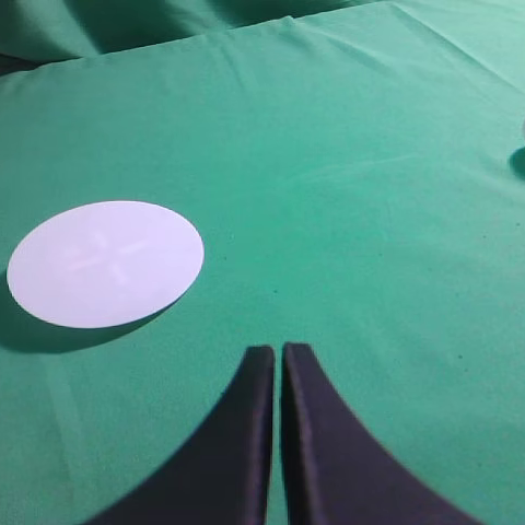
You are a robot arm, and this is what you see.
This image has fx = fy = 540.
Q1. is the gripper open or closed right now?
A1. it looks closed or very nearly closed, with just a thin gap between the fingers.

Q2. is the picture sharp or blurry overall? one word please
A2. blurry

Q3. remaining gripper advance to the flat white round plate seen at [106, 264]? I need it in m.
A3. I'd say 0.212m.

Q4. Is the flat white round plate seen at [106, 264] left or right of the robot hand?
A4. For the flat white round plate seen at [106, 264], it's left.

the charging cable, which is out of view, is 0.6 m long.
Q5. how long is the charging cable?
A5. the charging cable is 0.6 m long.

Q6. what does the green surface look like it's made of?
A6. it looks like fabric, like a cloth draped over something.

